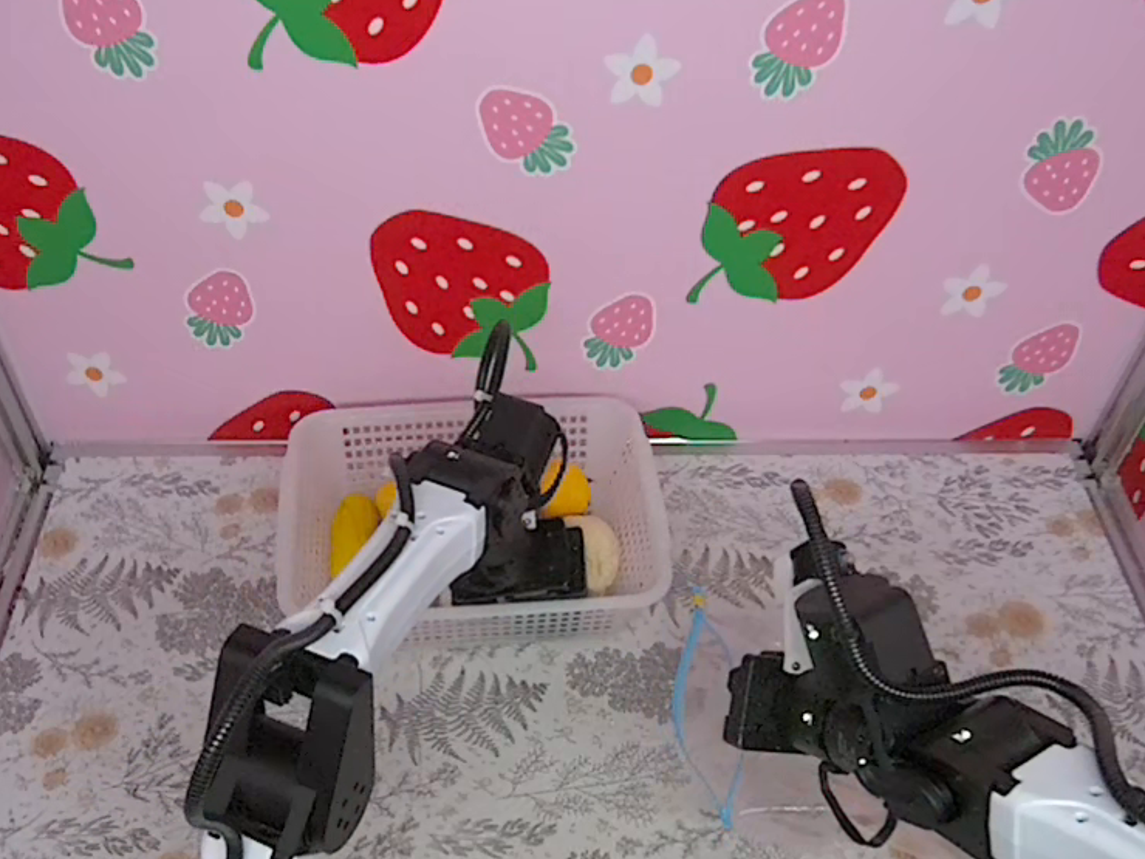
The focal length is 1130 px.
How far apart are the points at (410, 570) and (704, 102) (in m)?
0.53
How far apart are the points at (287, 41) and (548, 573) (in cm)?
49.4
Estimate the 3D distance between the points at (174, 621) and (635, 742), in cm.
45.9
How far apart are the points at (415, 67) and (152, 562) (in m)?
0.54
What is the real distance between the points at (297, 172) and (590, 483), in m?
0.41
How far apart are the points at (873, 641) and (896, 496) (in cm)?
61.6
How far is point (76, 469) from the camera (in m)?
1.23
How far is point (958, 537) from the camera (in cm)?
116.7
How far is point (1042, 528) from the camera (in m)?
1.18
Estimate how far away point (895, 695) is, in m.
0.64
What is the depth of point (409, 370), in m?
1.19
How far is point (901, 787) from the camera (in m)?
0.62
